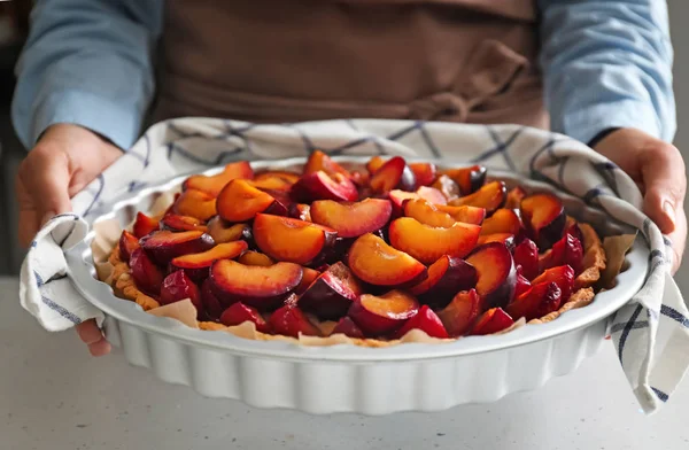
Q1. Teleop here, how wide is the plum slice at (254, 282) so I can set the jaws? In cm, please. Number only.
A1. 2.2

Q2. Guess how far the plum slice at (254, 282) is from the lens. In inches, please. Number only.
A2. 27.6

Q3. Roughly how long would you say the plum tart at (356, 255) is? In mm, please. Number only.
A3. 277

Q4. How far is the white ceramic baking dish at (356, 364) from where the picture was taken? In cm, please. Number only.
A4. 64.4

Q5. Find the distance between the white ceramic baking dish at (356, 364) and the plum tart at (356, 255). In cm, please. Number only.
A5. 9.6

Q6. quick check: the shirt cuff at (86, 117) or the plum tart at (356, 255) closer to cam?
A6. plum tart

